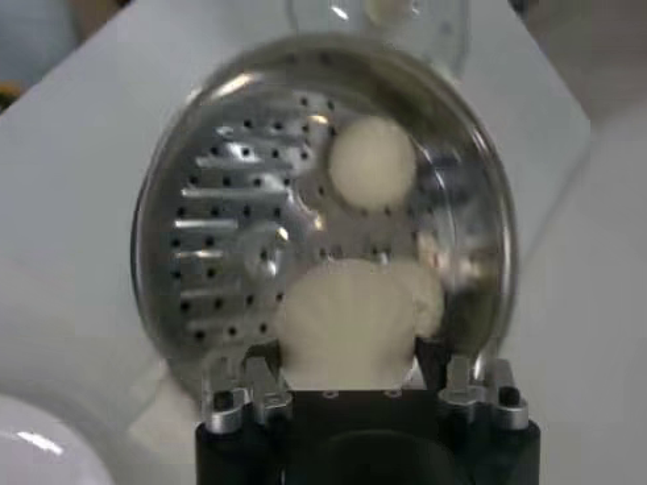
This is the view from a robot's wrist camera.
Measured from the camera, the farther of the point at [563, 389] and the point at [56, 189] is the point at [563, 389].
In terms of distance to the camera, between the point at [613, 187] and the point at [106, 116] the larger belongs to the point at [613, 187].
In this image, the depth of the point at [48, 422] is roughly 0.386 meters.
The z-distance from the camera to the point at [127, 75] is 0.452 meters.
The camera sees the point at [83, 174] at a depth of 0.429 meters.
